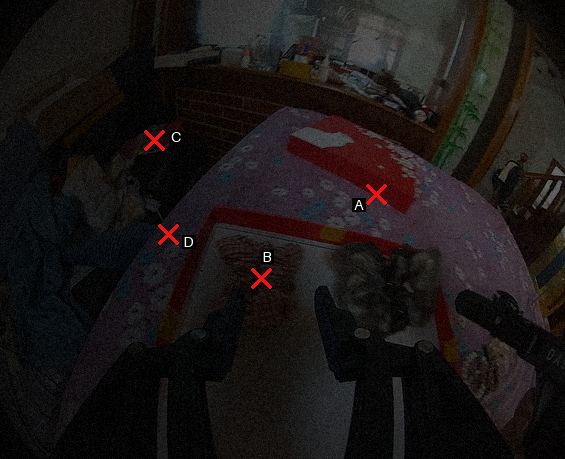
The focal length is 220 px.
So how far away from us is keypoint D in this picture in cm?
20.8 cm
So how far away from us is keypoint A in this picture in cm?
32.7 cm
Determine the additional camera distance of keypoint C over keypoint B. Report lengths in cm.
55.3 cm
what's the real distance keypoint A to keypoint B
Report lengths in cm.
25.8 cm
